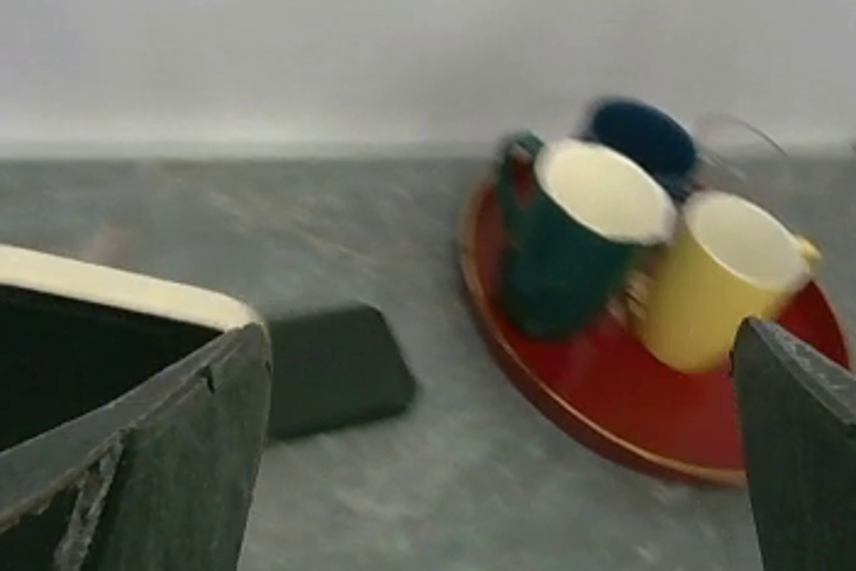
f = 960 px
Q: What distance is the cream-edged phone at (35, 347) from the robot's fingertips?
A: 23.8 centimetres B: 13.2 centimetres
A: B
